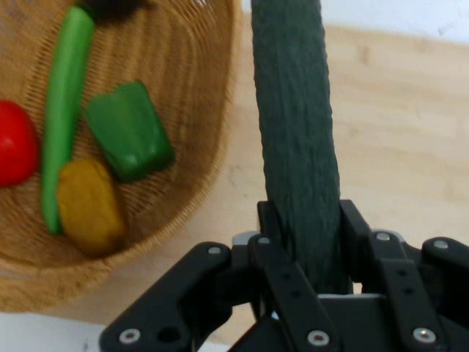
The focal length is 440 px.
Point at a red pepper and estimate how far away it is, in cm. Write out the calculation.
Position in the image: (18, 138)
Opposite edges: (19, 106), (19, 182)
Apparent span = 182 - 106 = 76 px
Real span: about 7.0 cm
Distance from the camera = focal length * real span / apparent span = 440 * 7.0 / 76 = 40.5 cm
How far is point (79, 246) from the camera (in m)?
0.37
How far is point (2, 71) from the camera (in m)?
0.46
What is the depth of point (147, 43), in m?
0.48
